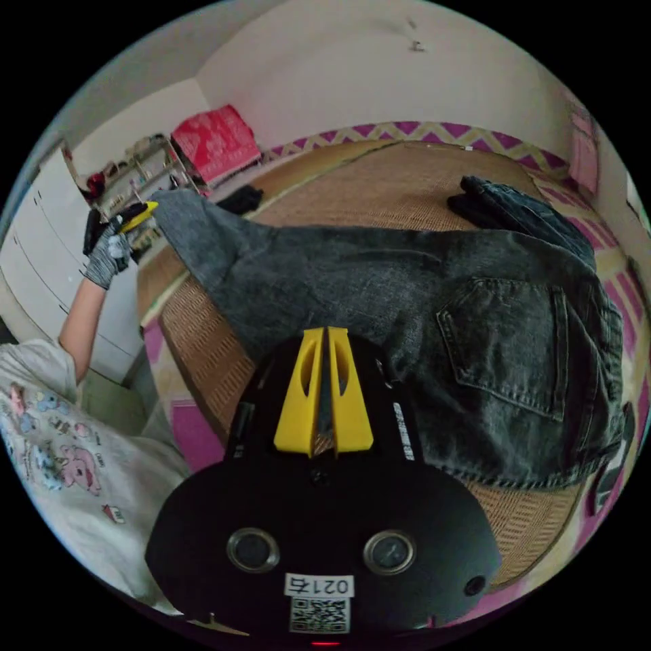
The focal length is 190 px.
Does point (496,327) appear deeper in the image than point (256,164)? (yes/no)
no
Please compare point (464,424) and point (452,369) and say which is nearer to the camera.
point (464,424)
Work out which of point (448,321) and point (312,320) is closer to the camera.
point (448,321)
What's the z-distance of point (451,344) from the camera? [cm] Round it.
around 24 centimetres
